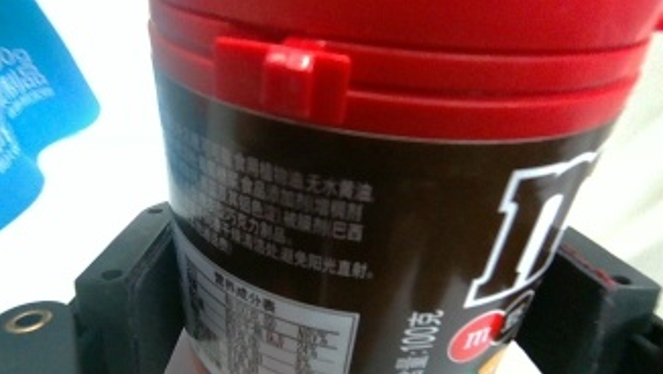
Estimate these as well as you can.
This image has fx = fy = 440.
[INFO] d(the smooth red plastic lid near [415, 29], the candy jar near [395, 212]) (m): 0.02
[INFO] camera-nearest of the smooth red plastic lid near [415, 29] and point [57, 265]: smooth red plastic lid near [415, 29]
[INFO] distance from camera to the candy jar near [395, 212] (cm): 5
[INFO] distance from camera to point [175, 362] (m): 0.09
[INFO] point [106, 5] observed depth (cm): 17
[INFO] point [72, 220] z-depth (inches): 5
